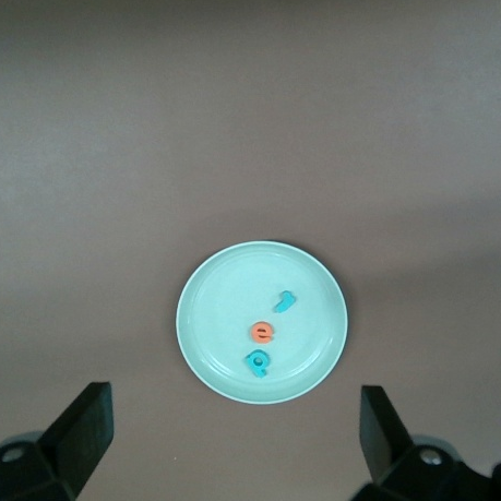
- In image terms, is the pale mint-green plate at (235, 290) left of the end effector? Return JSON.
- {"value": true}
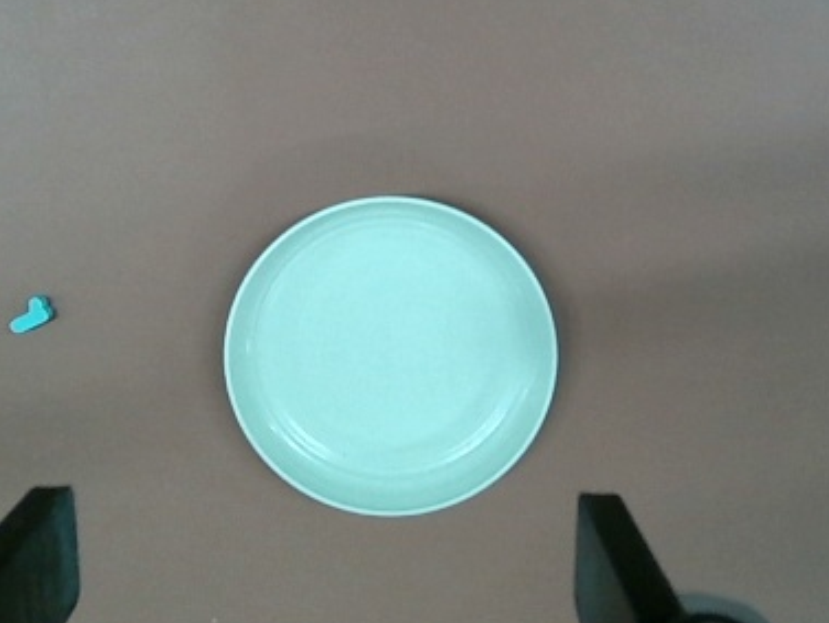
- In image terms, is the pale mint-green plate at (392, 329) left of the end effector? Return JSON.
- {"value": false}
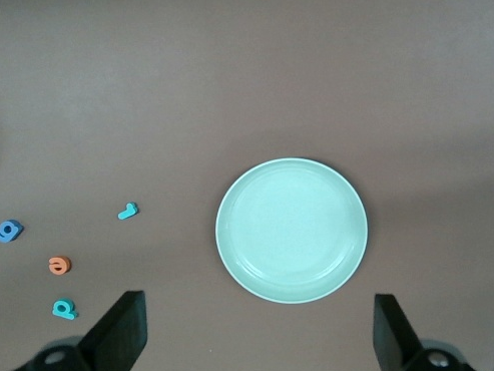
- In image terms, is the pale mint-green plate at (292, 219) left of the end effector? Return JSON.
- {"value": false}
